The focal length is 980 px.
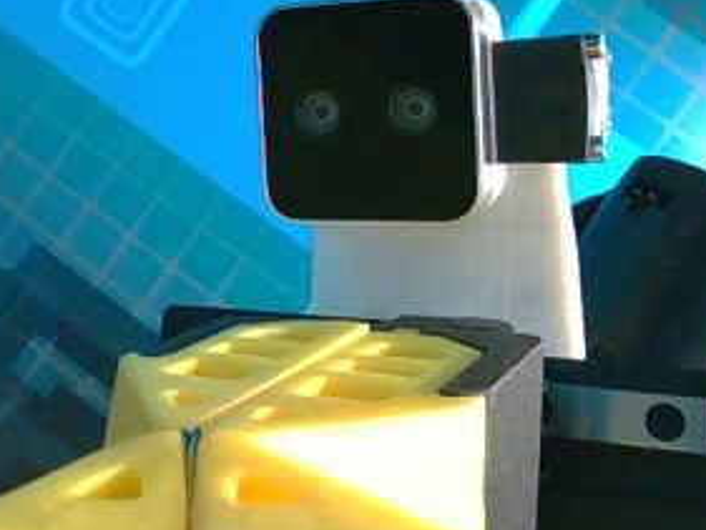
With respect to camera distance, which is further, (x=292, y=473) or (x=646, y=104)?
(x=646, y=104)

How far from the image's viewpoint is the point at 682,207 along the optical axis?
242mm

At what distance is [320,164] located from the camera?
0.612ft

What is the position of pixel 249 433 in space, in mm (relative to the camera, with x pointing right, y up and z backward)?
(-10, -16, -98)

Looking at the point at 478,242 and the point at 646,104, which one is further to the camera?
the point at 646,104

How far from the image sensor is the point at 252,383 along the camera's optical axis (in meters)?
0.127

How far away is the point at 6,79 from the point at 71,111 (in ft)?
0.183

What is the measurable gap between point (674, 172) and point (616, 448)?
9.5 cm

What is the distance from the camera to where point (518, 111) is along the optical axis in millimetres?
184

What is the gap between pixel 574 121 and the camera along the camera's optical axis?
184 mm

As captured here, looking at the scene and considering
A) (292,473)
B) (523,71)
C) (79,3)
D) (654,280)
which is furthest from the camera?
(79,3)

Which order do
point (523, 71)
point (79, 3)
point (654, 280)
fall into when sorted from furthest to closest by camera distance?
point (79, 3) → point (654, 280) → point (523, 71)

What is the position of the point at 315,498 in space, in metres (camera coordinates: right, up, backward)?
(-0.003, -0.018, -0.081)

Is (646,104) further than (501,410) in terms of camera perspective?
Yes

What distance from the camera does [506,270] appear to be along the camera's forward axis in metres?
0.186

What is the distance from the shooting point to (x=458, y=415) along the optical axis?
112 millimetres

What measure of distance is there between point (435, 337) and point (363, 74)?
0.174 feet

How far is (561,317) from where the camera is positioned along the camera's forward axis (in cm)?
18.5

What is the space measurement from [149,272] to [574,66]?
1.775ft

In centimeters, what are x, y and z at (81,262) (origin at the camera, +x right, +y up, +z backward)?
(-19.4, 0.1, -68.9)

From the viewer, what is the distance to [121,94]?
685 mm

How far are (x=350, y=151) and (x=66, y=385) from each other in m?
0.557

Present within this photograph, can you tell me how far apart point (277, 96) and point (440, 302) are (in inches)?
1.93
